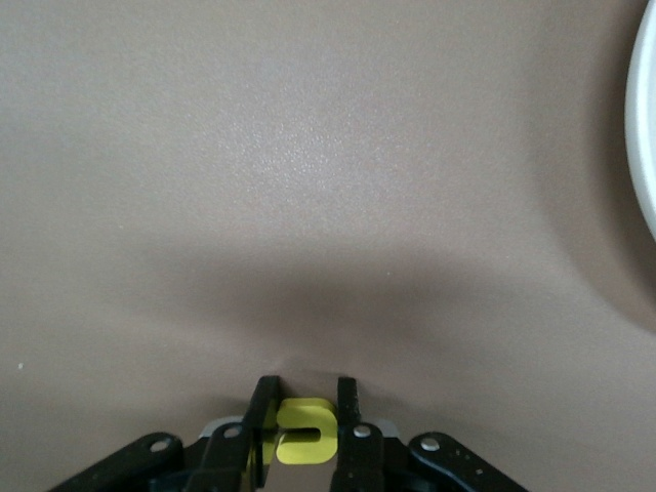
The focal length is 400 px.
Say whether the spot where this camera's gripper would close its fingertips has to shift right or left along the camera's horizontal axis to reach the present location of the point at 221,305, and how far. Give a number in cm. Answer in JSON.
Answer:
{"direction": "left", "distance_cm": 3.2}

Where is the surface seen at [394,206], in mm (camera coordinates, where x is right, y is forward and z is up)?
(24, 152, 17)

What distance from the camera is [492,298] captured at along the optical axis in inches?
6.08

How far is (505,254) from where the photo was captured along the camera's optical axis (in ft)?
0.502

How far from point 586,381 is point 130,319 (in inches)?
7.19

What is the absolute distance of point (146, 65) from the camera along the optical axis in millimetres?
148

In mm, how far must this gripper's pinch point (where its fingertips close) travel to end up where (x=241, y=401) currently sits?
26

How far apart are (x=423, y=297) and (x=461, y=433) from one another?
58 mm

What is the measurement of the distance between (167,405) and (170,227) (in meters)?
0.071

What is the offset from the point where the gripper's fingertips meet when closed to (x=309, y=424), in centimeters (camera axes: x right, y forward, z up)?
(0.2, -1.4, -0.4)

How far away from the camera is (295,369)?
15.7 cm

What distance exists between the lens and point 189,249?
0.502 feet

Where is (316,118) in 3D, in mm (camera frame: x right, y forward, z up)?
(-6, 149, 50)

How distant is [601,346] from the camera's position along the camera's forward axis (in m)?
0.156

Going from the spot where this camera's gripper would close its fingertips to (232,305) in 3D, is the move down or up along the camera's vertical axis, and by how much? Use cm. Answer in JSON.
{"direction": "up", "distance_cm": 4.1}

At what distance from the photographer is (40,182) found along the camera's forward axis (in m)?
0.151

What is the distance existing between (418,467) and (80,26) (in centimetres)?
18.8

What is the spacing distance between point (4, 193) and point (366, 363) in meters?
0.155

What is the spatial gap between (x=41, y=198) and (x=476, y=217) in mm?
167

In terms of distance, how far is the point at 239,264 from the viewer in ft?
0.504

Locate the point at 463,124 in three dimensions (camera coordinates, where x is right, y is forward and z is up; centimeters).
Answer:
(5.0, 14.9, 4.8)

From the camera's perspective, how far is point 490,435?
0.521 feet
